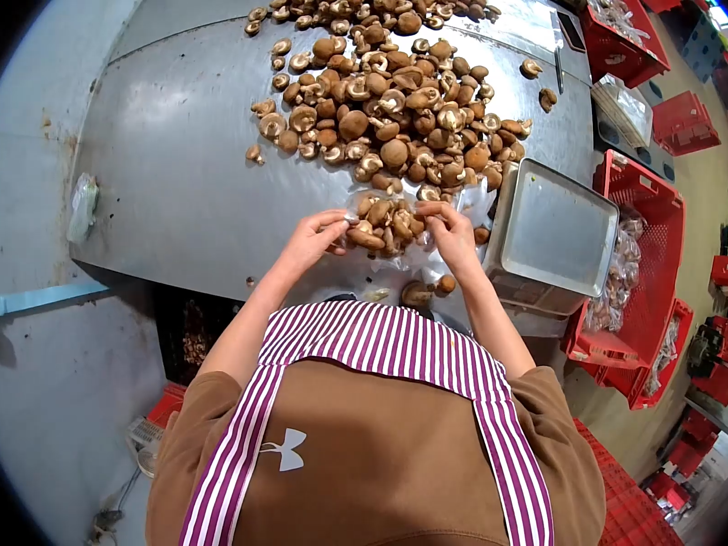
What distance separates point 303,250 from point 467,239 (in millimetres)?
250

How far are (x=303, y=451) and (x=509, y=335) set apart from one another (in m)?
0.34

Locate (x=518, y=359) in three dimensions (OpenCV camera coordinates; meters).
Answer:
(0.234, 0.134, 0.367)

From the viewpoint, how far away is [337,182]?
587 mm

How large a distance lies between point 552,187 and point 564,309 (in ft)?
1.07

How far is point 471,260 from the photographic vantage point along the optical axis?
406 mm

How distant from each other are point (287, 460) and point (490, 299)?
0.36 meters

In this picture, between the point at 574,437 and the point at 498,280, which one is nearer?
the point at 574,437

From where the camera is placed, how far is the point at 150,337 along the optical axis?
121.9 cm

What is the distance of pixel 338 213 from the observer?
431 mm

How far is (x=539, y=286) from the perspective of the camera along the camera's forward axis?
542mm

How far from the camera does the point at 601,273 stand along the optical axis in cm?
49.7

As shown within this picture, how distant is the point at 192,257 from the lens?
2.109ft

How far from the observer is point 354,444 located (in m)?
0.18

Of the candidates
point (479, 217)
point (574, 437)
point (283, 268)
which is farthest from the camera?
point (479, 217)

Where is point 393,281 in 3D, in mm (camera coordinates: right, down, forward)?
(67, 19, 639)

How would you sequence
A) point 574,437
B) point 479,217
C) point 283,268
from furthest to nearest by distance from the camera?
point 479,217 → point 283,268 → point 574,437

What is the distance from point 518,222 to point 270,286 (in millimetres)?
466

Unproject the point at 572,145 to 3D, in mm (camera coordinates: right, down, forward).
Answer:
(562, -352, 546)

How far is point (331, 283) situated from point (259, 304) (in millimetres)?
249

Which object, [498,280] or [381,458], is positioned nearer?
[381,458]

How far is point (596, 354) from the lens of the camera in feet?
1.91

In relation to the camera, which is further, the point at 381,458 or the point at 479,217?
the point at 479,217
